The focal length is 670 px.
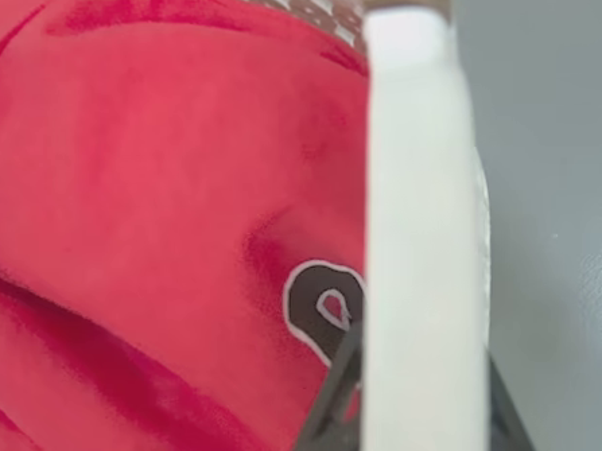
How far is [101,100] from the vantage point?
0.17 m

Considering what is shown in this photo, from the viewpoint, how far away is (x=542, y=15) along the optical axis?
30.0 cm

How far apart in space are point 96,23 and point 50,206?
5.4 centimetres

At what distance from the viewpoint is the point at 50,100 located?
175 mm

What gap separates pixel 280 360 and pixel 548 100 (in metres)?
0.22

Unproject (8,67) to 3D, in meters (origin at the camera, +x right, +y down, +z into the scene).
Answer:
(-0.075, -0.041, 0.185)

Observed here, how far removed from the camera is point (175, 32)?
16.8cm

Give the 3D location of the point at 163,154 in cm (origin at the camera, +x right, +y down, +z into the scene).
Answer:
(-3.1, -1.6, 15.9)

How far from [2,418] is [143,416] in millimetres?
45

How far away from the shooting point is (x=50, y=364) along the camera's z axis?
165 millimetres

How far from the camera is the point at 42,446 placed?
0.535 ft

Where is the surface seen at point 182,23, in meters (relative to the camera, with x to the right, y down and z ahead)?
(-0.028, -0.049, 0.169)

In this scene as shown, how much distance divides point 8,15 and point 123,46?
0.05m

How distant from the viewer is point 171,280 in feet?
0.49

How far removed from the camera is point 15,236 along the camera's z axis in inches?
6.73

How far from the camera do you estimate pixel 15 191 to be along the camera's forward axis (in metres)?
0.17
